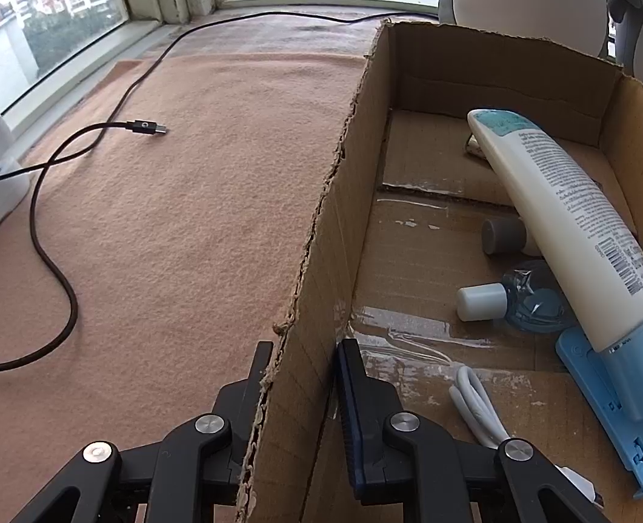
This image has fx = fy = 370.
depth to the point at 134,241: 17.8 centimetres
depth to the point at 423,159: 19.2 centimetres
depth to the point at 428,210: 17.2 centimetres
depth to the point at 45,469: 10.8 centimetres
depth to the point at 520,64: 18.1 centimetres
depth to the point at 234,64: 29.3 centimetres
